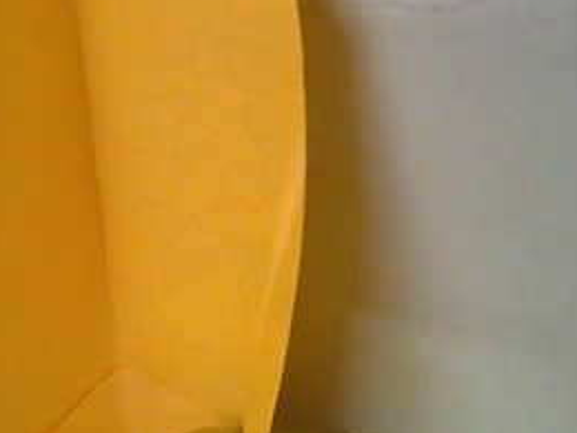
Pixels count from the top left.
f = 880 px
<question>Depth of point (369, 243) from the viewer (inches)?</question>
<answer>Approximately 2.9 inches.</answer>
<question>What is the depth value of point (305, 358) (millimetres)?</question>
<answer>Approximately 88 millimetres.</answer>
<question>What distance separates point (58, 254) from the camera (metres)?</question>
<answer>That's 0.087 metres.</answer>
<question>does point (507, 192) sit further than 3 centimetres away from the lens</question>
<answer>yes</answer>
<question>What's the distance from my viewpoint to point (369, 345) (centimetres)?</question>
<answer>Maybe 8.1 centimetres.</answer>
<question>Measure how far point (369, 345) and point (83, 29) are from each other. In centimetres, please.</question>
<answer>About 3.9 centimetres.</answer>
